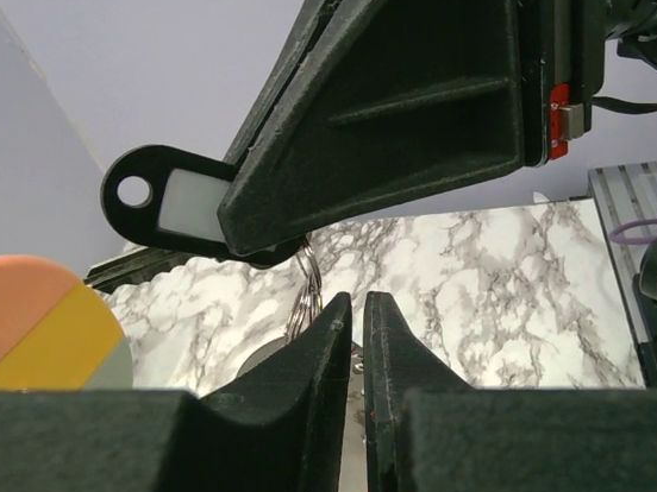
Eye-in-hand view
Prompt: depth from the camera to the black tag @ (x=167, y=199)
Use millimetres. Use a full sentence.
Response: In camera coordinates, the black tag @ (x=167, y=199) has a depth of 118 mm.

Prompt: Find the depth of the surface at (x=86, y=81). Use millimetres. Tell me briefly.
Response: The depth of the surface at (x=86, y=81) is 770 mm.

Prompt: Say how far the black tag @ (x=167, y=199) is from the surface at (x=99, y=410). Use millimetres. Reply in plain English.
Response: Straight-line distance, the black tag @ (x=167, y=199) to the surface at (x=99, y=410): 88 mm.

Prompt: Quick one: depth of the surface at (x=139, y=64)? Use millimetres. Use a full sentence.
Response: The distance between the lens and the surface at (x=139, y=64) is 733 mm.

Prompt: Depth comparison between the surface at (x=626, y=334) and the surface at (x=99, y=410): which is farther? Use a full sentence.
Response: Between the surface at (x=626, y=334) and the surface at (x=99, y=410), the one lying at greater depth is the surface at (x=626, y=334).

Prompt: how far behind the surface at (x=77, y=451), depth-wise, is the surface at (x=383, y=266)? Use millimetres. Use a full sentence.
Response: Taking the surface at (x=77, y=451) as the reference, the surface at (x=383, y=266) is farther away by 638 mm.

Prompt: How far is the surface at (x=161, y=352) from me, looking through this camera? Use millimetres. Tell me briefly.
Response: The depth of the surface at (x=161, y=352) is 671 mm.

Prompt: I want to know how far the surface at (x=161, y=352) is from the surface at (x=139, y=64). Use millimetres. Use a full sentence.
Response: distance from the surface at (x=161, y=352) to the surface at (x=139, y=64) is roughly 391 mm

